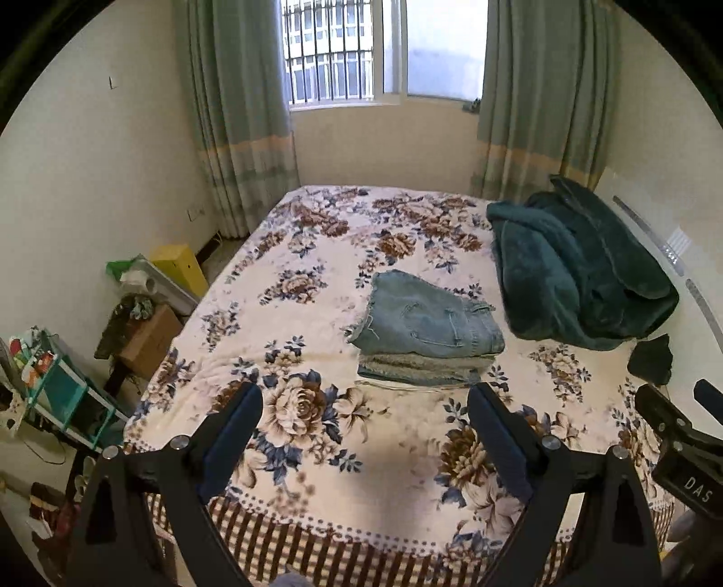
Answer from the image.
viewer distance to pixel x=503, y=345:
585 millimeters
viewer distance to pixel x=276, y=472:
550 millimeters
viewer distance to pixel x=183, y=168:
1590 millimeters
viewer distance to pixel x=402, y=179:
1700 millimeters
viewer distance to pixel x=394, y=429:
628 millimeters
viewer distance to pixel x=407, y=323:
609 millimeters
